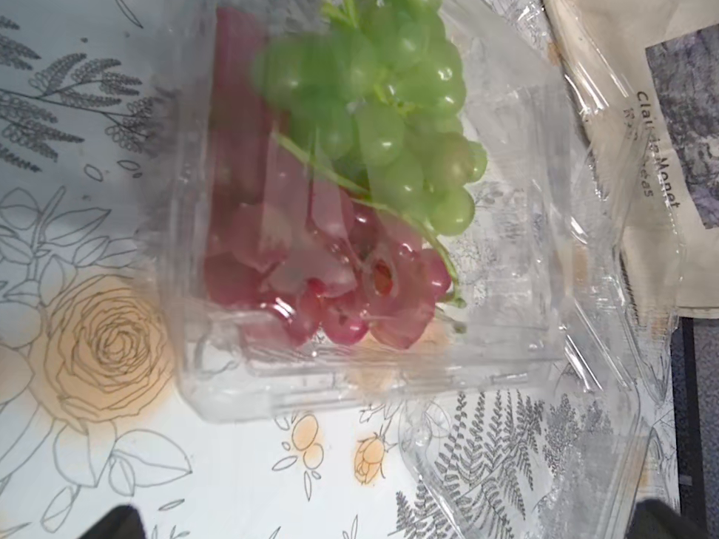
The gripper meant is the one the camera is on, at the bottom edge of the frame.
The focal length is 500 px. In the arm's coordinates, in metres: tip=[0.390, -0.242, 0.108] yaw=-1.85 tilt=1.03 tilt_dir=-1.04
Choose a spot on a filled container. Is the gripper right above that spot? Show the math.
Filled container: pixel (234, 392)
Going straight down, the gripper lands at: (164, 460)
Offset right in the image: about 0.022 m
Offset up in the image: about 0.018 m
Image right, in the arm's axes = (cos(yaw), sin(yaw)) = (cos(-1.85), sin(-1.85)) = (-0.276, -0.961)
Image up, in the arm's axes = (-sin(yaw), cos(yaw)) = (0.961, -0.276)
Move = offset right * image right + offset up * image up = 0.022 * (-0.276, -0.961) + 0.018 * (0.961, -0.276) = (0.011, -0.026) m
Goal = tip + move = (0.390, -0.242) + (0.011, -0.026) = (0.401, -0.268) m
Length of the move = sqrt(0.011^2 + (-0.026)^2) = 0.028 m
Lined up (within 0.02 m)? 0.028 >= 0.02, so no
